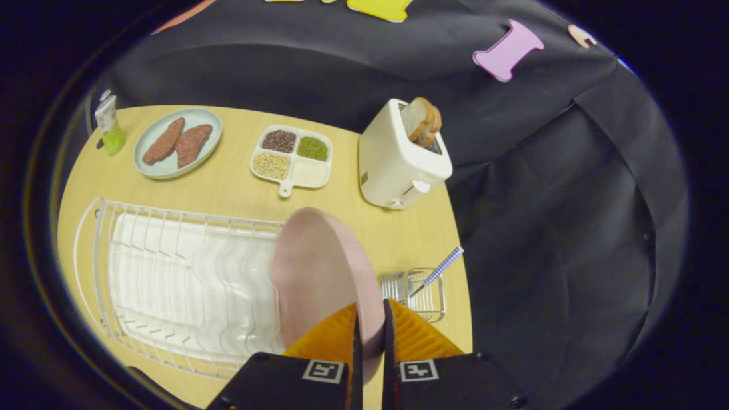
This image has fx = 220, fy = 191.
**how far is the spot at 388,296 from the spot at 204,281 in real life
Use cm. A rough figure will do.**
roughly 31cm

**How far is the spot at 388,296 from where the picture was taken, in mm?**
Close to 332mm.

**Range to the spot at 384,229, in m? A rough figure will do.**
About 0.45m.

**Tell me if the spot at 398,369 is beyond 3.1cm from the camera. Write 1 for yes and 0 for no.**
1

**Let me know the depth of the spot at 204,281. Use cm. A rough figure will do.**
Close to 24cm.

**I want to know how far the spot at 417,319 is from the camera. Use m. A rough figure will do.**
The depth is 0.10m.

